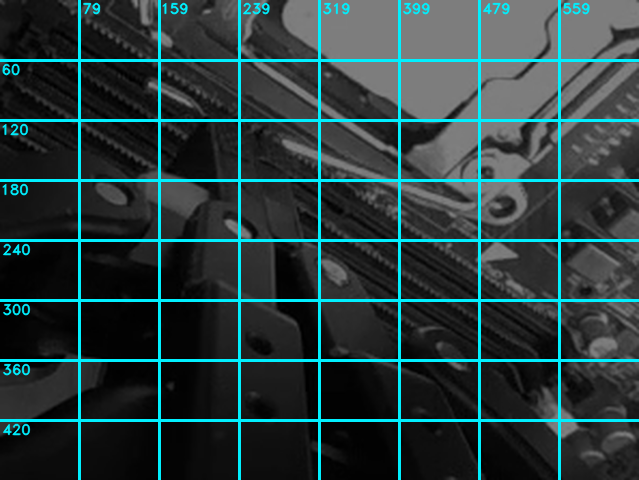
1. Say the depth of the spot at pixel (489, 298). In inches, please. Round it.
Judging by eye, the spot at pixel (489, 298) is 8 inches from the camera.
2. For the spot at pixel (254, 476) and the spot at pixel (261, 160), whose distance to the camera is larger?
Measured from the camera, the farther of the spot at pixel (254, 476) and the spot at pixel (261, 160) is the spot at pixel (261, 160).
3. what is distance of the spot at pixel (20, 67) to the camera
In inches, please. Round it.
The spot at pixel (20, 67) appears at a camera distance of 6 inches.
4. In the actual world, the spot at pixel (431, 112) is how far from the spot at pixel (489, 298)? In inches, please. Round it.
A string stretched from the spot at pixel (431, 112) to the spot at pixel (489, 298) would measure 2 inches.
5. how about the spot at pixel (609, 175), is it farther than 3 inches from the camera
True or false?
true
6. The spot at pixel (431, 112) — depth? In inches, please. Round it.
Judging by eye, the spot at pixel (431, 112) is 6 inches from the camera.
